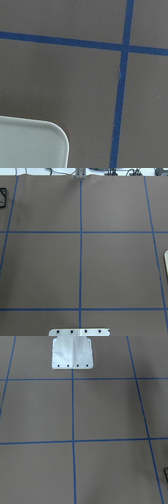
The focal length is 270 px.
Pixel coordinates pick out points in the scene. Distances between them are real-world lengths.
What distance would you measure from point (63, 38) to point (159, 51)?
13.8 cm

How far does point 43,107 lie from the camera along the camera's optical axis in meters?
0.372

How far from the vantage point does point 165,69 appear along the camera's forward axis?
37.8 cm

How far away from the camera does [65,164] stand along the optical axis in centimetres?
36.2

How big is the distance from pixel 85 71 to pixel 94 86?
25mm

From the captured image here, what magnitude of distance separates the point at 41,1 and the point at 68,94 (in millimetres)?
139

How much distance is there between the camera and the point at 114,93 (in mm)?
375

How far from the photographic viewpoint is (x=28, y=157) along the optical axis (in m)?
0.365

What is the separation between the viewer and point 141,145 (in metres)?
0.373

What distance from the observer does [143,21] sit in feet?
1.249

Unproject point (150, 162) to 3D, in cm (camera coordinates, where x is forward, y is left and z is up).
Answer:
(37.2, -9.3, -10.9)

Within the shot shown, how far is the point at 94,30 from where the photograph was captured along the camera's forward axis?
37.9 centimetres

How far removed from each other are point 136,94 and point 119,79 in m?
0.031

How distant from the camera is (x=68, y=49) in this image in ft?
1.236

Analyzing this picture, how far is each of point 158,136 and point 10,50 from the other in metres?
0.241

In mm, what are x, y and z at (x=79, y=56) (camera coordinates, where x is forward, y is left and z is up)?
(377, 6, 40)

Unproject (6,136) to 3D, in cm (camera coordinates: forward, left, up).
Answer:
(36.6, 10.7, -7.2)

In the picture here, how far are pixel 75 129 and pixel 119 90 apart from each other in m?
0.082
